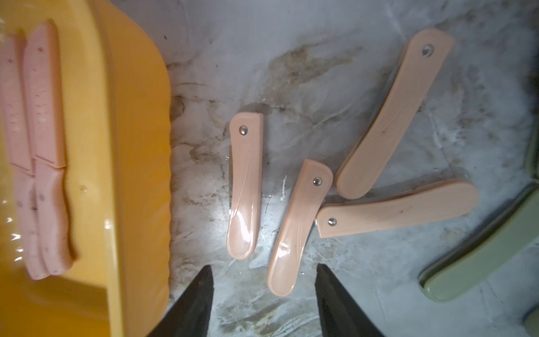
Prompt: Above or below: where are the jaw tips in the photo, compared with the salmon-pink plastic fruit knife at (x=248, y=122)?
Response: Below.

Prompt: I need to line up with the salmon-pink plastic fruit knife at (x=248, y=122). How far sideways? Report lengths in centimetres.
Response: Left: 1.2 cm.

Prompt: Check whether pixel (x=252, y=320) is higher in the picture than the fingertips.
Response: No.

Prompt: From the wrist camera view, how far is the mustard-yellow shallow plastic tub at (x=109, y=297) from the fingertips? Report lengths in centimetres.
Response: Roughly 7.0 cm.

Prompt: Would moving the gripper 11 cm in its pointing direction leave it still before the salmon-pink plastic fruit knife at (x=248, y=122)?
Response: No.

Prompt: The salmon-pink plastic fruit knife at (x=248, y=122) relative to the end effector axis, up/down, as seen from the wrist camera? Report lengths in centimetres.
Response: Up: 5.8 cm.

